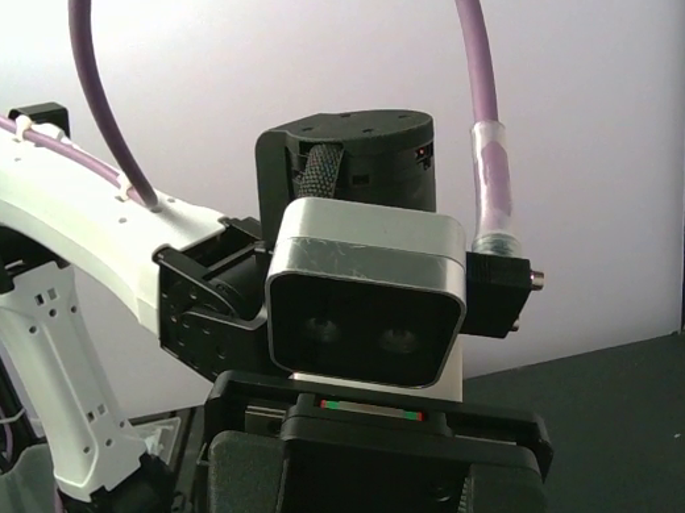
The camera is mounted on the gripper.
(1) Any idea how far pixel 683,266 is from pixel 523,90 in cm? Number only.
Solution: 36.9
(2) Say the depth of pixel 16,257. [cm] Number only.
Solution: 40.9
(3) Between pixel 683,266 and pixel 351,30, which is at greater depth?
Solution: pixel 683,266
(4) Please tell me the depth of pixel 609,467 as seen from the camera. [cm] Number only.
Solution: 58.8
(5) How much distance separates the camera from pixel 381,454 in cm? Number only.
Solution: 14.1
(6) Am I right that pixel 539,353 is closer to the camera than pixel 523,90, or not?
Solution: No
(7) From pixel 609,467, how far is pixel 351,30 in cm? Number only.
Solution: 57.1
